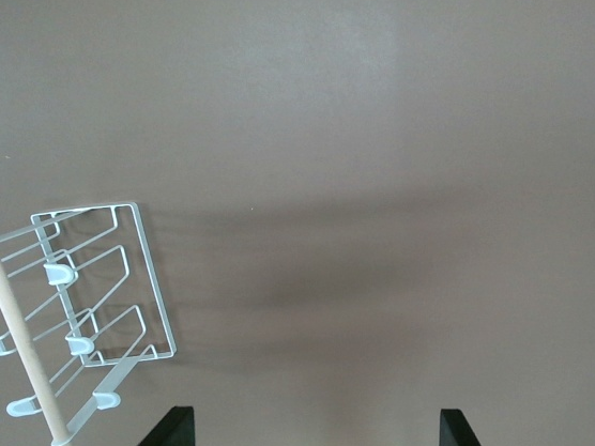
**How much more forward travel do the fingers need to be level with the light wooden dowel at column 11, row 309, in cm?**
approximately 22.9 cm

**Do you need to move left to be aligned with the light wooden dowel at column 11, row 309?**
yes

